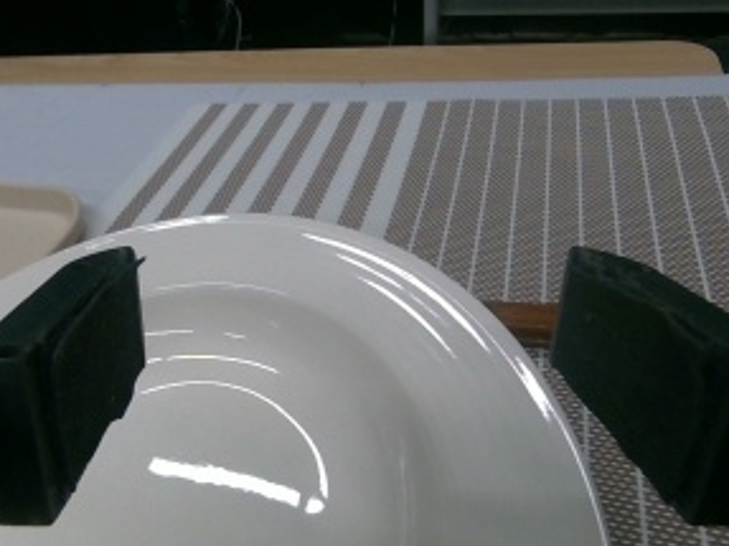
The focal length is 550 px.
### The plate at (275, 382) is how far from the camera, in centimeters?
17.2

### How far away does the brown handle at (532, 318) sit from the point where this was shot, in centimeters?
18.5

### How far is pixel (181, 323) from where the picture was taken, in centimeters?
18.4

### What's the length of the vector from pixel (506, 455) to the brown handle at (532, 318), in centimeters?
6.8

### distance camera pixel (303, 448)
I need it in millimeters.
158

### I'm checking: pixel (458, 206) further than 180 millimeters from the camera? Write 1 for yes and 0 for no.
1

